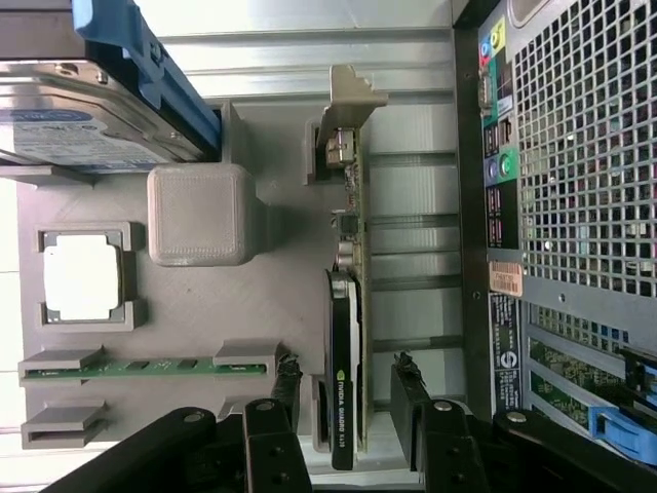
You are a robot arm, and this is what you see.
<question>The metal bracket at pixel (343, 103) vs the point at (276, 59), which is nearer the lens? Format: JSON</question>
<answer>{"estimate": "metal bracket at pixel (343, 103)"}</answer>
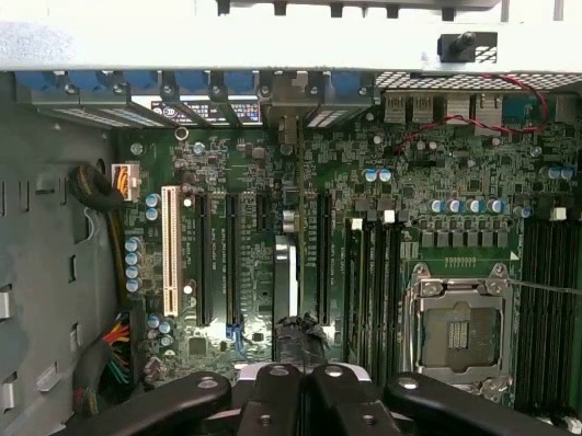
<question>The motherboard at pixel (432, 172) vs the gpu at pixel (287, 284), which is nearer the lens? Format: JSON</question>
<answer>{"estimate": "gpu"}</answer>
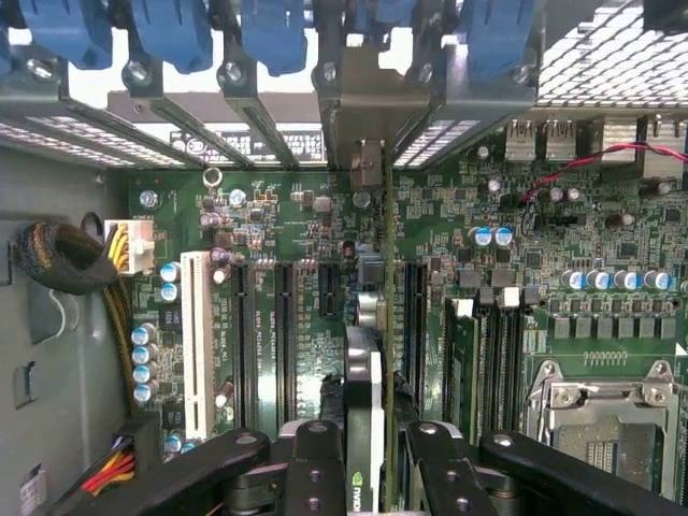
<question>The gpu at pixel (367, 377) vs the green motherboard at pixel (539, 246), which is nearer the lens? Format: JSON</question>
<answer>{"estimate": "gpu"}</answer>
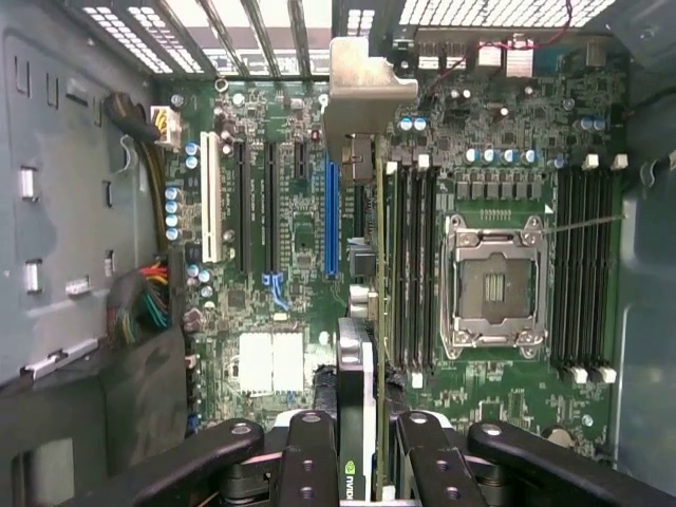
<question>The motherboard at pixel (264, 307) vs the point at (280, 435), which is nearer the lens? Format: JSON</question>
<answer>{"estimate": "point at (280, 435)"}</answer>
